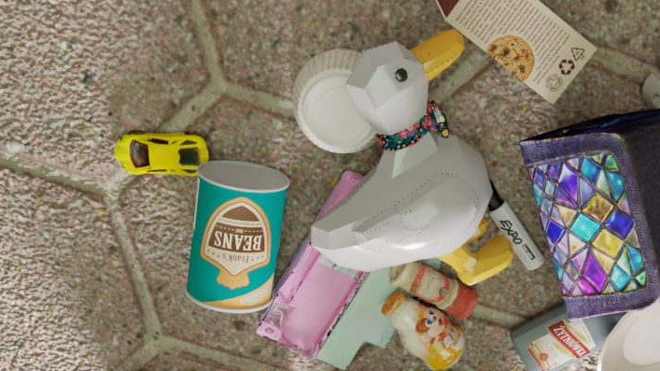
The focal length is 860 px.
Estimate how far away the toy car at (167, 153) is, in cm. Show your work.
Opposite edges: (113, 153), (209, 154)
Physical size ≈ 10.7 cm
Size in the image = √((209 − 113)² + (154 − 153)²) = 96 px
Distance = focal length × physical size ÷ size in the image = 860 × 10.7 ÷ 96 = 95.9 cm
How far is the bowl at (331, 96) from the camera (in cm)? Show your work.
Opposite edges: (336, 48), (336, 153)
Physical size ≈ 11.3 cm
Size in the image = 153 − 48 = 105 px
Distance = focal length × physical size ÷ size in the image = 860 × 11.3 ÷ 105 = 92.6 cm
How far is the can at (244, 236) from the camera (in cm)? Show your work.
Opposite edges: (245, 162), (226, 312)
Physical size ≈ 17.0 cm
Size in the image = √((245 − 226)² + (312 − 162)²) = 151 px
Distance = focal length × physical size ÷ size in the image = 860 × 17.0 ÷ 151 = 96.8 cm
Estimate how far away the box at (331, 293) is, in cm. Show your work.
Opposite edges: (359, 174), (273, 341)
Physical size ≈ 22.4 cm
Size in the image = √((359 − 273)² + (341 − 174)²) = 188 px
Distance = focal length × physical size ÷ size in the image = 860 × 22.4 ÷ 188 = 102.5 cm
